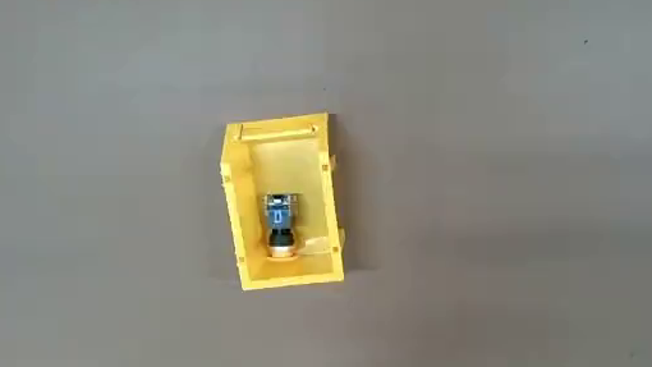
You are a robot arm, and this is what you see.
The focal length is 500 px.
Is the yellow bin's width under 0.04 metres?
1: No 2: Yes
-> 1
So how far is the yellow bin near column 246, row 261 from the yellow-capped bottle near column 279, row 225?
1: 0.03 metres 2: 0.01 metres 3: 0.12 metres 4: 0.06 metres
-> 4
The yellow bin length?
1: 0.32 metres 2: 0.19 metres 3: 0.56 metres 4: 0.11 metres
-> 2
